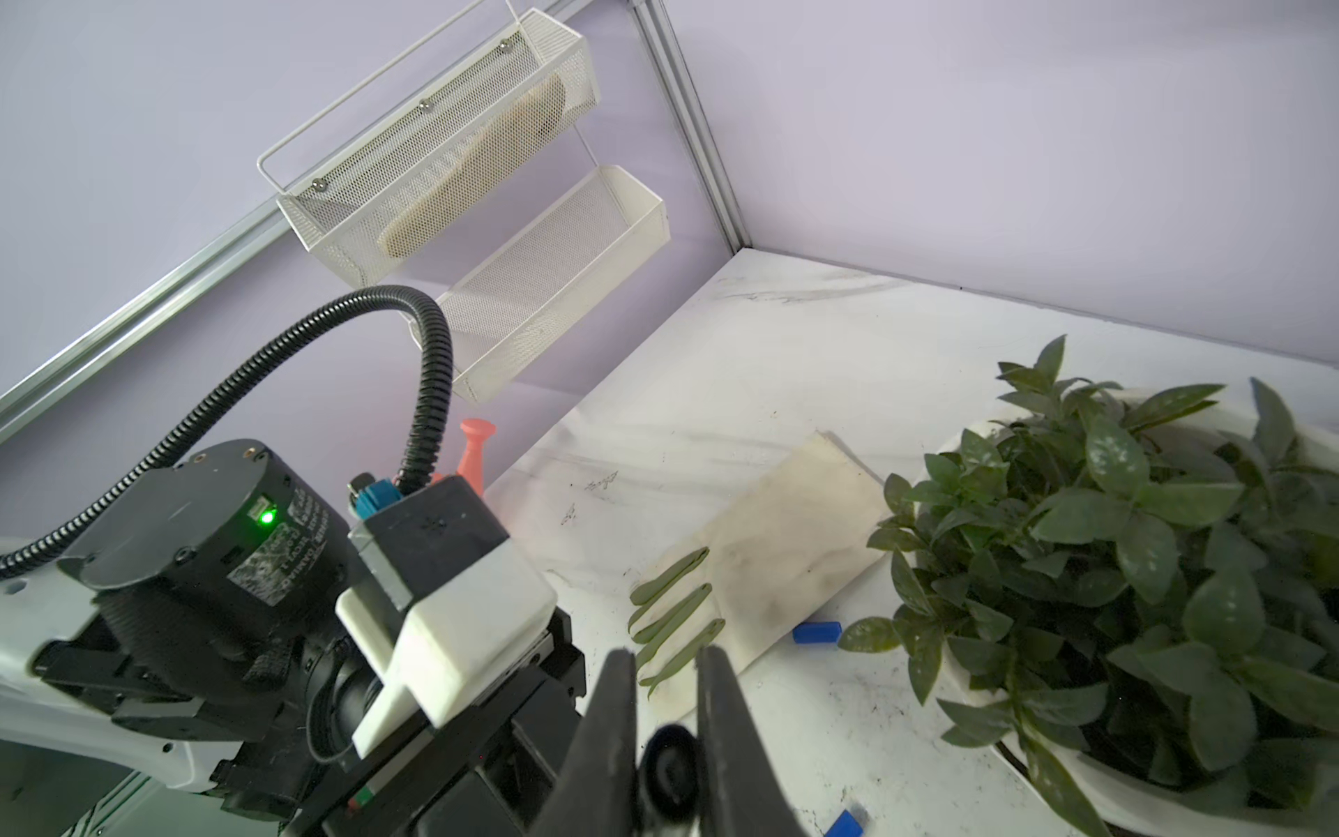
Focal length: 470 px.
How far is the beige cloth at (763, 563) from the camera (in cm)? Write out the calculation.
True span ≈ 21.5 cm
Edge pixels: (669, 638), (873, 477)
Apparent span = √((873 − 669)² + (638 − 477)²) = 260 px
Distance from the camera = focal length × true span / apparent span = 470 × 21.5 / 260 = 38.9 cm
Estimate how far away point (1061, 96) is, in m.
0.345
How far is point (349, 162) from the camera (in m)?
0.507
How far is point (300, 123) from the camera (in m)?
0.485
